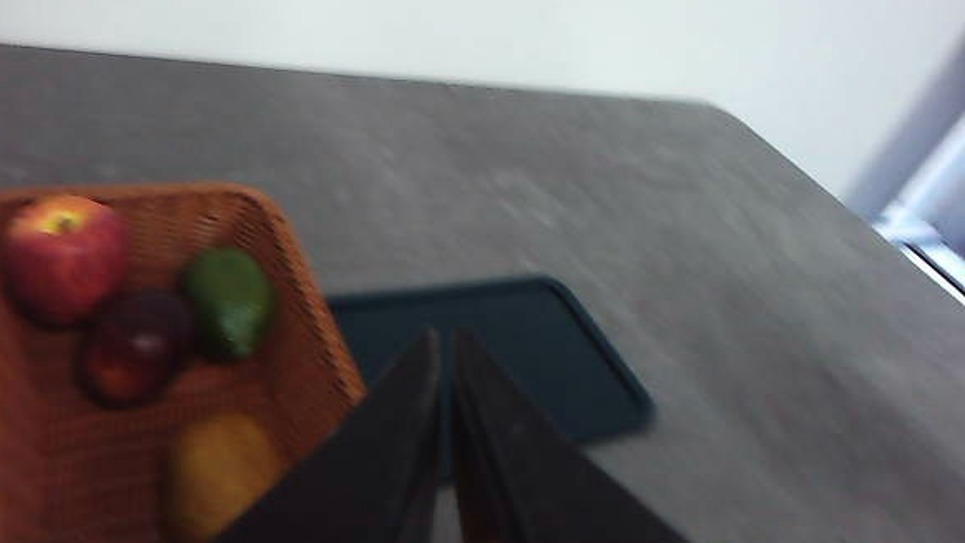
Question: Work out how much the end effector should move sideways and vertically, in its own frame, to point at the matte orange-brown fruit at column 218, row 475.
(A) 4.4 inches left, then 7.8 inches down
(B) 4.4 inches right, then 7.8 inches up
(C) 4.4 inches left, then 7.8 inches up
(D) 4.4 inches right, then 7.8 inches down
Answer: A

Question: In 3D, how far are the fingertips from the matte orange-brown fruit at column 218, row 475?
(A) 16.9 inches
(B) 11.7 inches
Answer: B

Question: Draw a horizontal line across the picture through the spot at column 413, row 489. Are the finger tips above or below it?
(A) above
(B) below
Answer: A

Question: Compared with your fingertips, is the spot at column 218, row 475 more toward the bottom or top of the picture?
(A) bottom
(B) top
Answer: A

